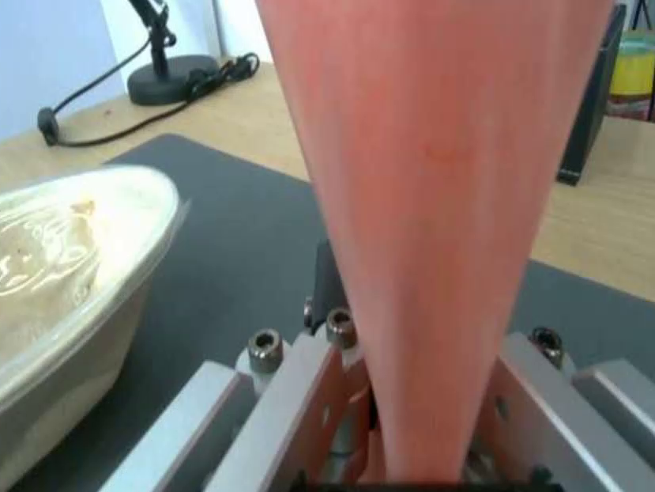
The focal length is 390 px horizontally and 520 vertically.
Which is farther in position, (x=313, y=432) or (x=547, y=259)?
(x=547, y=259)

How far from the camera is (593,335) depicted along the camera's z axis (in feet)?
0.686

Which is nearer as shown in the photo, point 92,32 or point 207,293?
point 207,293

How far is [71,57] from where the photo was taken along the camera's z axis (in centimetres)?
92.4

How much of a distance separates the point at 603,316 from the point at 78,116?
0.678 metres

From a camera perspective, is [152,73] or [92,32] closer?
[152,73]

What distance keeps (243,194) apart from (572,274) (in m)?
0.272

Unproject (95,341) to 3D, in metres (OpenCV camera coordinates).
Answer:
(-0.106, 0.033, 0.180)

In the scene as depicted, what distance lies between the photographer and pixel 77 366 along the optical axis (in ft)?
0.572

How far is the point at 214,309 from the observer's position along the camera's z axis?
260mm

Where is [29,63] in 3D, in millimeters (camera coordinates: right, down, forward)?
(-661, -304, 864)

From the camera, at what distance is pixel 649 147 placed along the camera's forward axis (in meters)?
0.354

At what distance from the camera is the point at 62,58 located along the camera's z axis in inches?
35.83

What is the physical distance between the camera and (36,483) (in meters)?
0.191

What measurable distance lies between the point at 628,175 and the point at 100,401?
1.369ft

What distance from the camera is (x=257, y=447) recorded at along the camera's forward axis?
0.066m

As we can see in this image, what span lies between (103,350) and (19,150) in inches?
17.89
